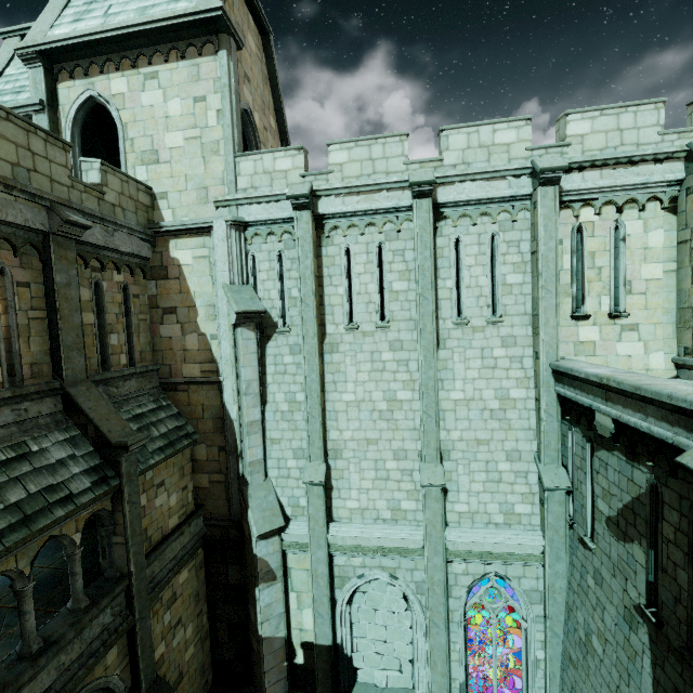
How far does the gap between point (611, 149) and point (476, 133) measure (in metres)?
3.44

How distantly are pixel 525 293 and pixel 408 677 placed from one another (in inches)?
487

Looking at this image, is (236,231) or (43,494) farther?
(236,231)

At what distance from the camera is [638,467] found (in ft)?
21.3

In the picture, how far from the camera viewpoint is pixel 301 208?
9930 millimetres

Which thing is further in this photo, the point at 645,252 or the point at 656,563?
the point at 645,252

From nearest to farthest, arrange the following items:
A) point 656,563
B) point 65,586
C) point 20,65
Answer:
point 656,563, point 65,586, point 20,65

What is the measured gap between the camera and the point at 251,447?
10555mm

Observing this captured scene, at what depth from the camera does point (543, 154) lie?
9297 millimetres

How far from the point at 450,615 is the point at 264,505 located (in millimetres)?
6341

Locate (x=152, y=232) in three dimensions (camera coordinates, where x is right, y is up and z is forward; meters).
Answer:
(-6.05, 3.56, 10.79)

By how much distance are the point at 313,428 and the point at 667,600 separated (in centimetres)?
810

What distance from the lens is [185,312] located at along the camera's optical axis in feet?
36.7

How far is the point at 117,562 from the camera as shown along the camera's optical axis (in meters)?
8.15

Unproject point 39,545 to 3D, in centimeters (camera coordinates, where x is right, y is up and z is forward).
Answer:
(-573, -371, 647)

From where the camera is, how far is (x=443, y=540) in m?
9.75

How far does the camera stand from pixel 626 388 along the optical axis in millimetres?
6156

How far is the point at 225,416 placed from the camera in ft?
36.3

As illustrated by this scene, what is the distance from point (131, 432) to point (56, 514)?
7.07 feet

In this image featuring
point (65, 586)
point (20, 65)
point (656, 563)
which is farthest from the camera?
point (20, 65)

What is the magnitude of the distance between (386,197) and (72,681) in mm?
12923

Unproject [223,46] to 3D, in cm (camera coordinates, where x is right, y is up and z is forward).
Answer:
(-367, 898, 1035)

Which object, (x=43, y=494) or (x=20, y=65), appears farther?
(x=20, y=65)
